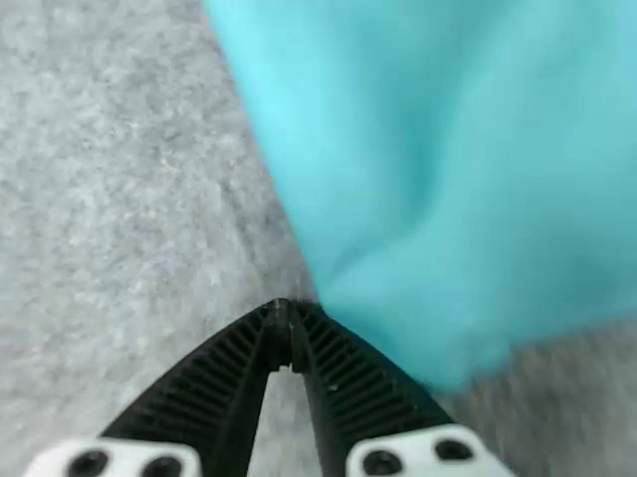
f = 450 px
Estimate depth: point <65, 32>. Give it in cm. 11.8
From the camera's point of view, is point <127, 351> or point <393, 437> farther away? point <127, 351>
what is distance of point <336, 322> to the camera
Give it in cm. 11.6
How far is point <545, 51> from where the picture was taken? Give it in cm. 11.8
